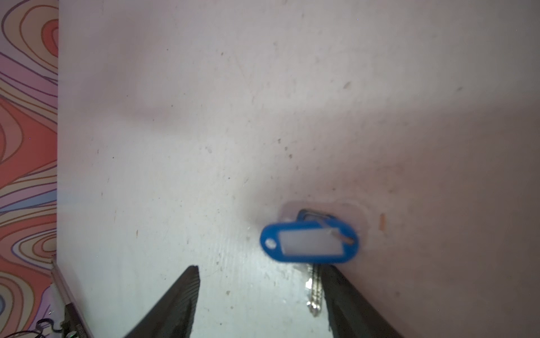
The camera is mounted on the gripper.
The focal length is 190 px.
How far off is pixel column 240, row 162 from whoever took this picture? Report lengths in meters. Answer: 0.130 meters.
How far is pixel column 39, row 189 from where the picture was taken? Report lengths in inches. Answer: 19.4 inches.
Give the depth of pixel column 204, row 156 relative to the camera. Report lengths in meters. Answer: 0.151 meters.
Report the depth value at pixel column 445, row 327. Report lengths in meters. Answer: 0.073 meters.
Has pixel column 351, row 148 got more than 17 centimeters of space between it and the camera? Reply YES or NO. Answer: NO.
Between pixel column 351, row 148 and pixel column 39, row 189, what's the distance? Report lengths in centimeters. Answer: 74.0 centimeters.
